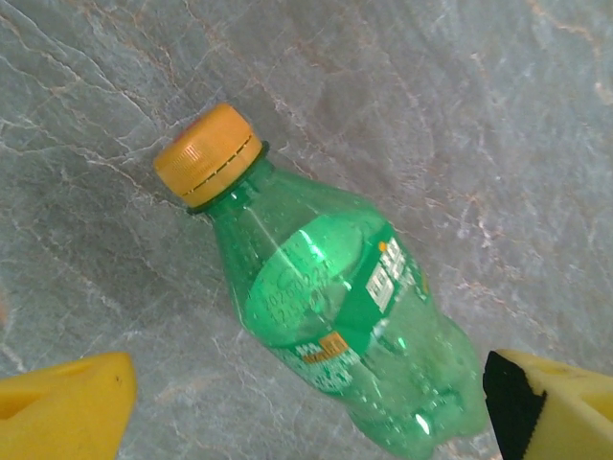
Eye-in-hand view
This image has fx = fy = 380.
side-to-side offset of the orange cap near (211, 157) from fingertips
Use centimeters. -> 2.5 centimeters to the left
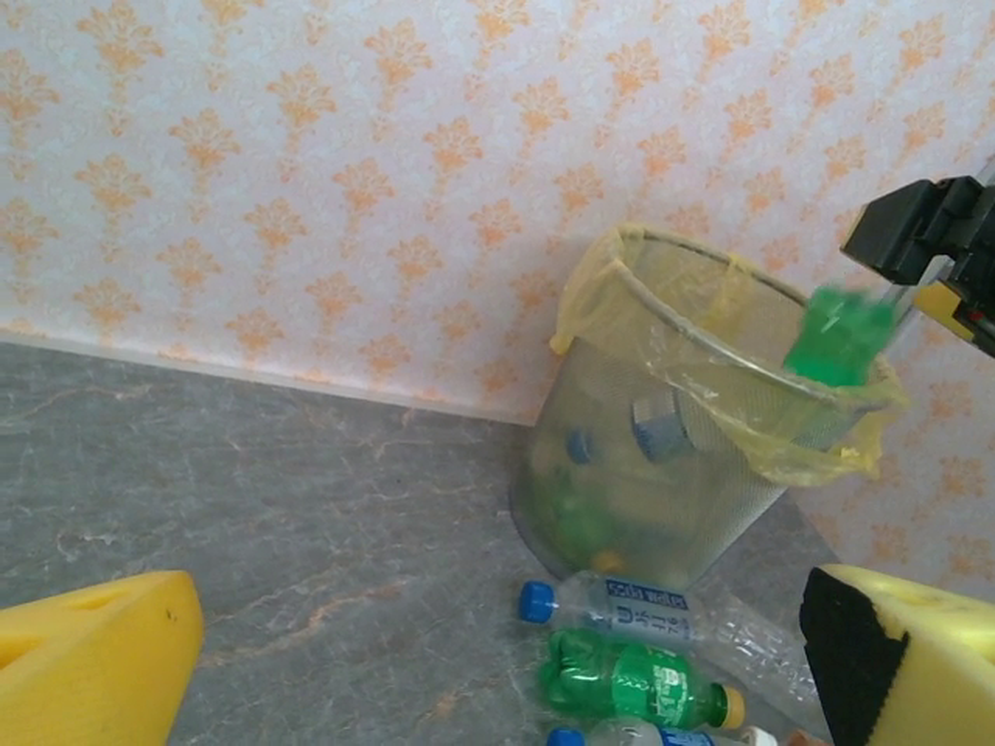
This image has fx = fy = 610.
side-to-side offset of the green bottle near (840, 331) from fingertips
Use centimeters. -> 24.2 centimeters to the right
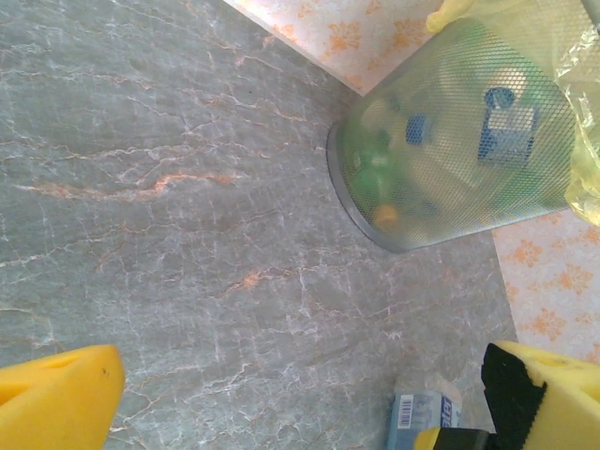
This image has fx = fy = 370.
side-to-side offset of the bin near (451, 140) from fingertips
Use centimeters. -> 14.1 centimeters to the right
